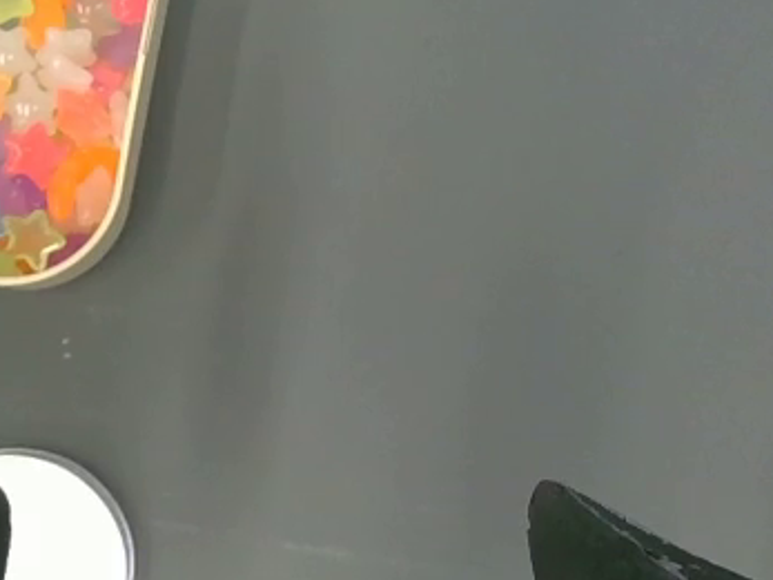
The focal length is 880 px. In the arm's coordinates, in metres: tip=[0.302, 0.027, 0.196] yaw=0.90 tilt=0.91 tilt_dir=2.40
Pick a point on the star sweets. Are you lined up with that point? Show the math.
Star sweets: pixel (1, 47)
Spot straight below the gripper: (227, 445)
Gap right in the image ≈ -0.080 m
Gap up in the image ≈ 0.137 m
Image right, in the arm's axes = (cos(yaw), sin(yaw)) = (cos(0.90), sin(0.90)) = (0.622, 0.783)
Image up, in the arm's axes = (-sin(yaw), cos(yaw)) = (-0.783, 0.622)
Move = gap right × image right + gap up × image up = -0.080 × (0.622, 0.783) + 0.137 × (-0.783, 0.622) = (-0.157, 0.023) m
Goal = tip + move = (0.302, 0.027) + (-0.157, 0.023) = (0.145, 0.050) m
Distance to move = √((-0.157)² + 0.023²) = 0.159 m
Lined up (within 0.02 m)? 0.159 ≥ 0.02, so no
